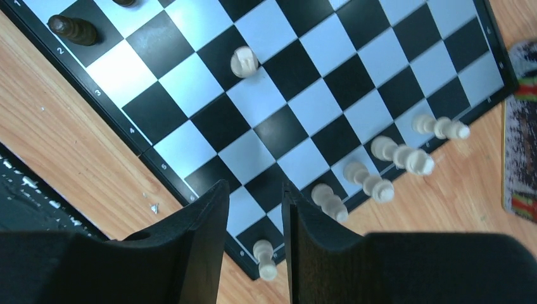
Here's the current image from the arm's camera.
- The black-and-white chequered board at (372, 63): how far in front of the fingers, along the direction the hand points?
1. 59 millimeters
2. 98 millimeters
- 2
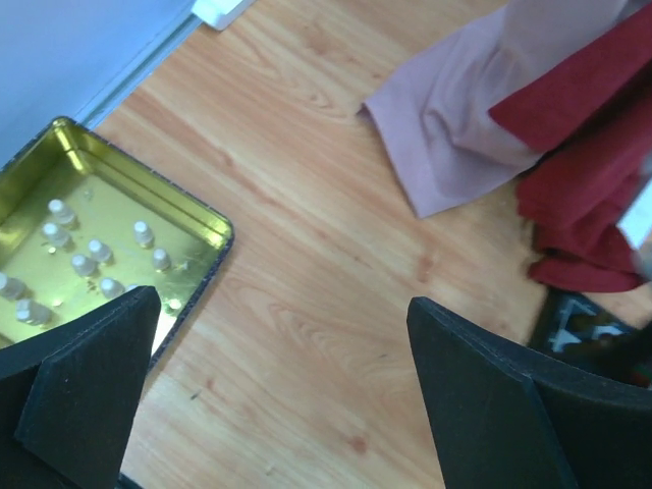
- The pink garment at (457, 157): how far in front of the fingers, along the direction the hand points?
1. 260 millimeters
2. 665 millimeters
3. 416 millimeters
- 1
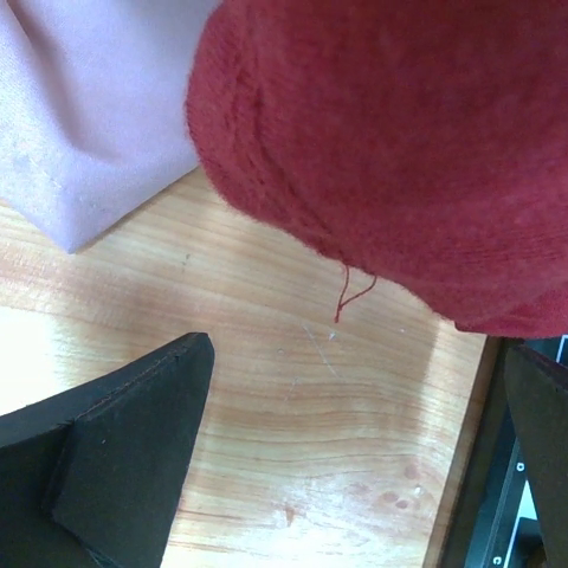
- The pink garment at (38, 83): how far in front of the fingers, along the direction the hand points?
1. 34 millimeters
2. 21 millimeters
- 1
